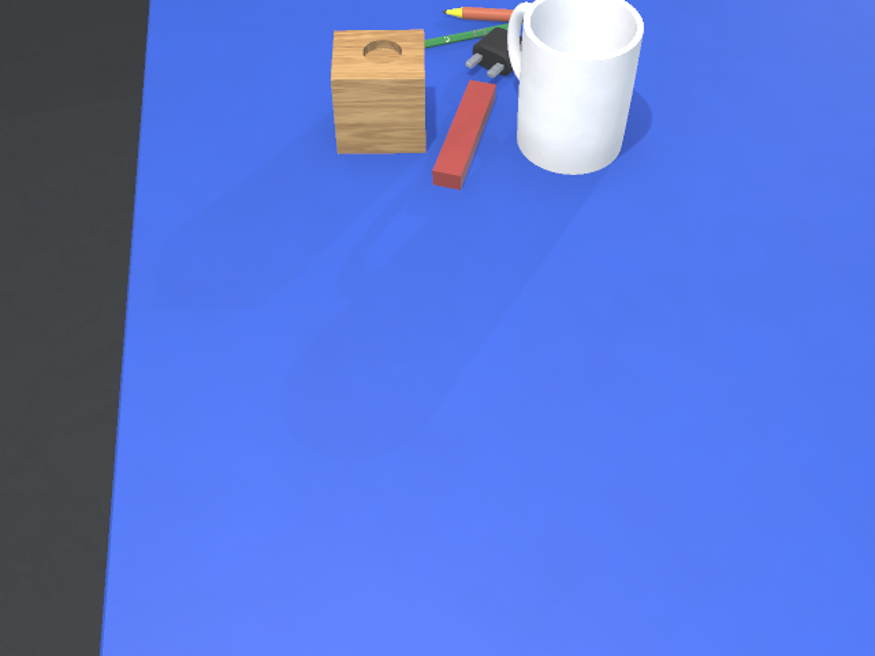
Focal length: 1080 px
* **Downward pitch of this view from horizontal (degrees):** 51
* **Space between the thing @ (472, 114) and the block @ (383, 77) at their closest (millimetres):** 15
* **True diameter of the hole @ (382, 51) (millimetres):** 30
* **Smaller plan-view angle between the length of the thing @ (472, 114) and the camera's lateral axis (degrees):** 74
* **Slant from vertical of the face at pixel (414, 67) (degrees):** 90
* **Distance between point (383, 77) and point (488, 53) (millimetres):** 144
